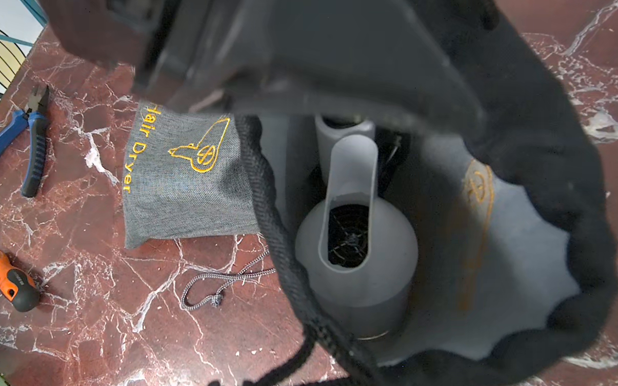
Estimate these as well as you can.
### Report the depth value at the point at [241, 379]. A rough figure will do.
I'd estimate 30 cm.

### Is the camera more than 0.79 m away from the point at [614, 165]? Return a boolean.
false

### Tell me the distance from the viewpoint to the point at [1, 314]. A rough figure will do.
34 cm.

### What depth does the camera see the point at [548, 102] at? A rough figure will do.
It's about 13 cm away.

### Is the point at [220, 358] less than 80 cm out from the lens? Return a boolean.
true

